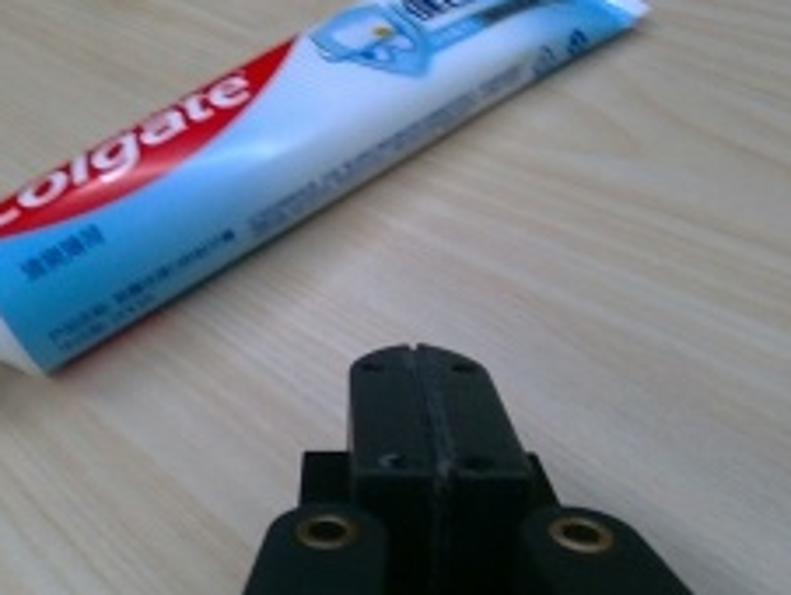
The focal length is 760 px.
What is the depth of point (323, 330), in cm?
17.5
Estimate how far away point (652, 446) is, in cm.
14.6
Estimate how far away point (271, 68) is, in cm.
18.4
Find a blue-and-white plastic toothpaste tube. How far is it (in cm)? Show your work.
Pixel: (159, 204)
Edges: (203, 87), (285, 226)
Size in pixels = √((285 - 203)² + (226 - 87)²) = 161 px
Physical size ≈ 3.8 cm
Depth = focal length × physical size / size in pixels = 760 × 3.8 / 161 = 17.9 cm
